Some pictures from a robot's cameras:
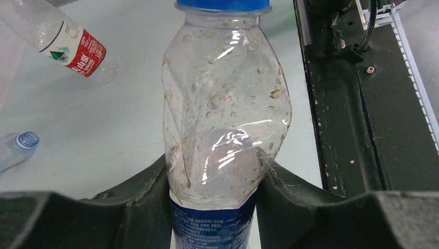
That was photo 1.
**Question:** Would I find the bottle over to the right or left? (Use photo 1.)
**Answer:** left

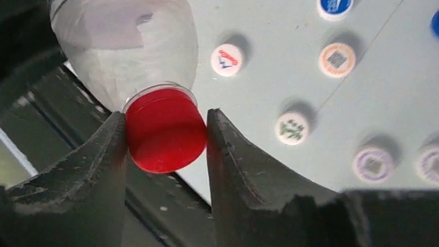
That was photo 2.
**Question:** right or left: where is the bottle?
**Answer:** left

